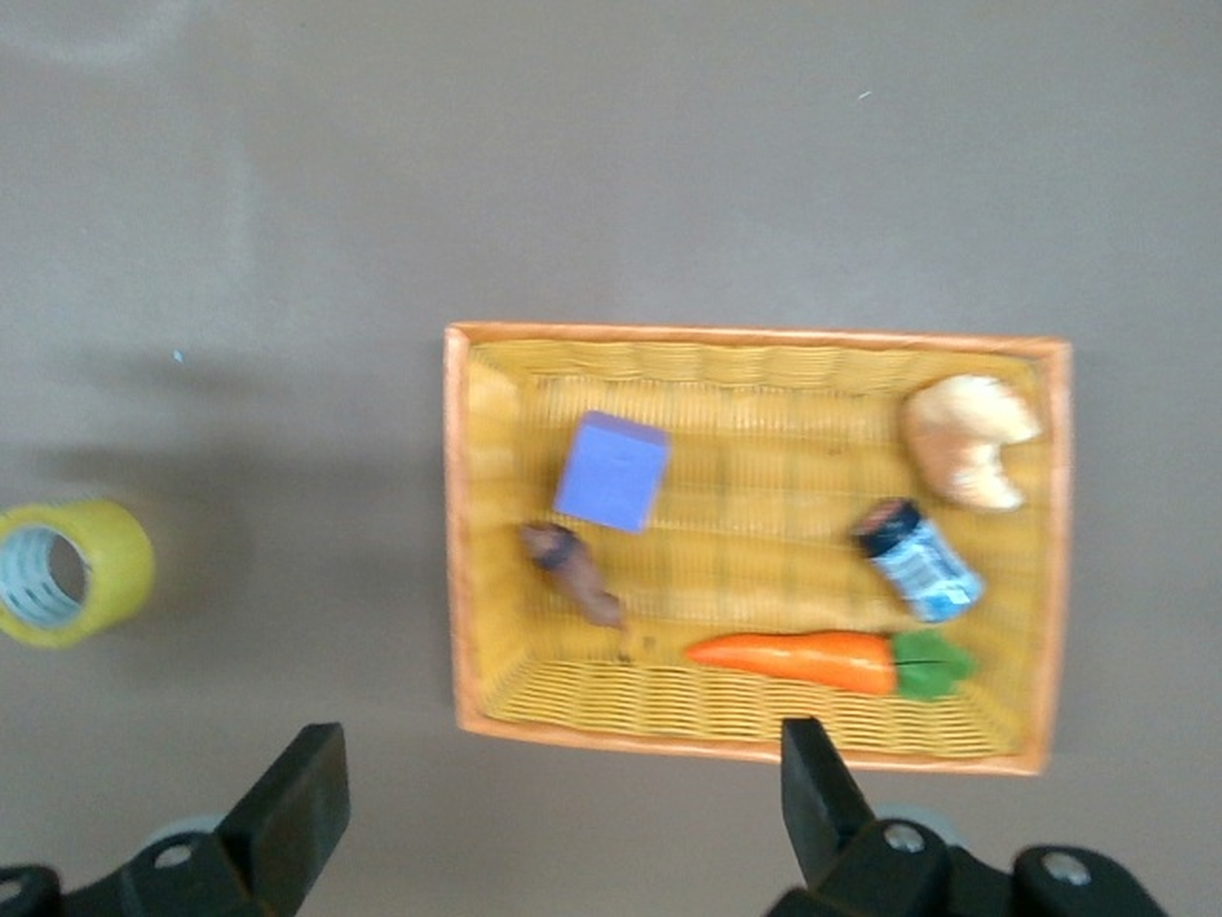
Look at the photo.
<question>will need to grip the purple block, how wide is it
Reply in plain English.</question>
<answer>61 millimeters or so.</answer>
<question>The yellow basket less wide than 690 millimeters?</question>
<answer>yes</answer>
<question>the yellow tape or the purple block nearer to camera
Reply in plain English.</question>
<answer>The purple block is closer.</answer>
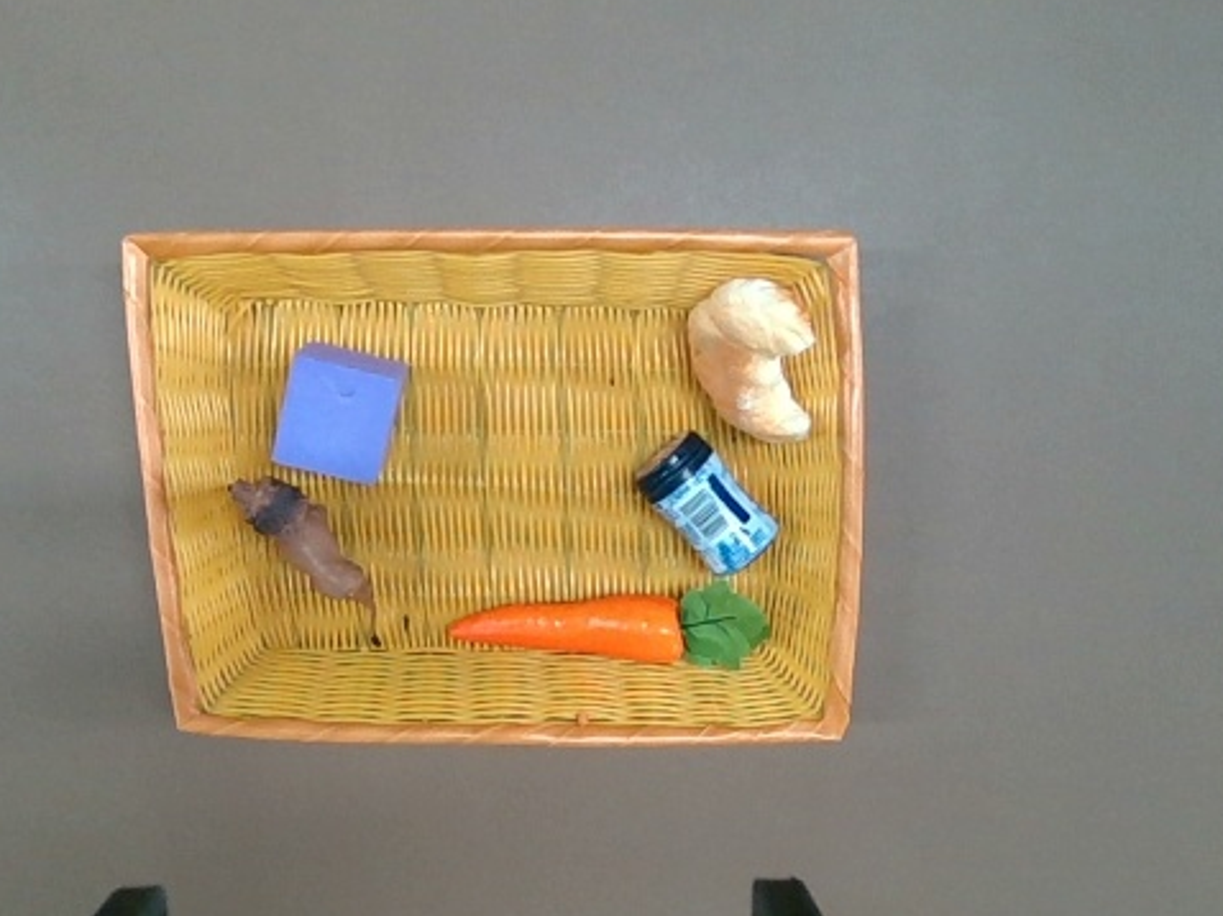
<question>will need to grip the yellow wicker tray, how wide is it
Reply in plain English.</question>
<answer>282 millimeters or so.</answer>
